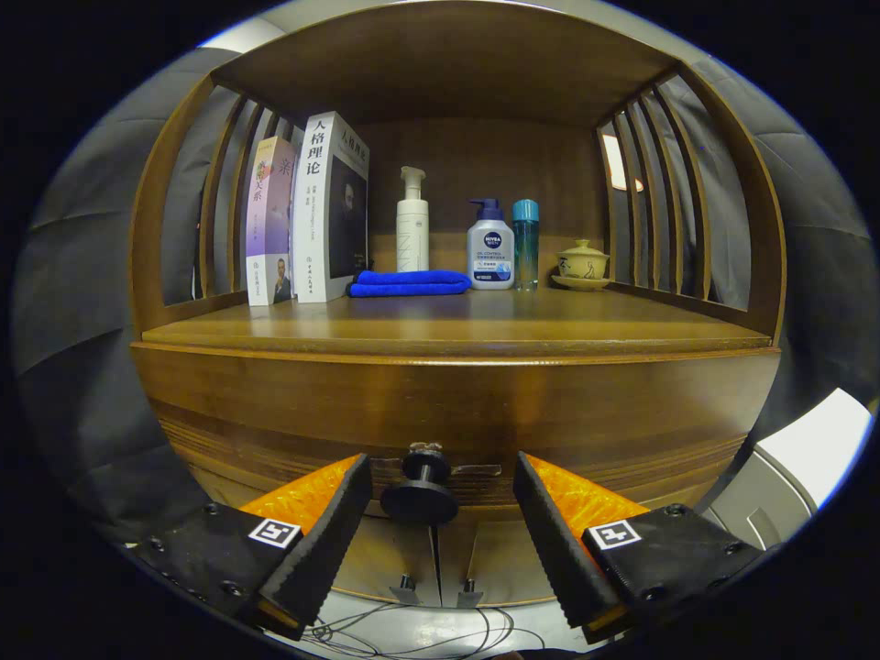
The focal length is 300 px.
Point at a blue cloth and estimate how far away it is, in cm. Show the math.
Position in the image: (425, 282)
Edge pixels: (352, 283), (470, 283)
Span in the image = 470 - 352 = 118 px
Real span ≈ 13.1 cm
Distance = focal length * real span / span in the image = 300 * 13.1 / 118 = 33.3 cm
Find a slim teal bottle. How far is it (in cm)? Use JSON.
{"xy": [527, 207], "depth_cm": 34.7}
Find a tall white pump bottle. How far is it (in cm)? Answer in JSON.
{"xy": [412, 207], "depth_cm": 35.0}
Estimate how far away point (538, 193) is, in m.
0.427
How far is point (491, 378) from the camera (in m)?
0.142
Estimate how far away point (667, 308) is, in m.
0.256
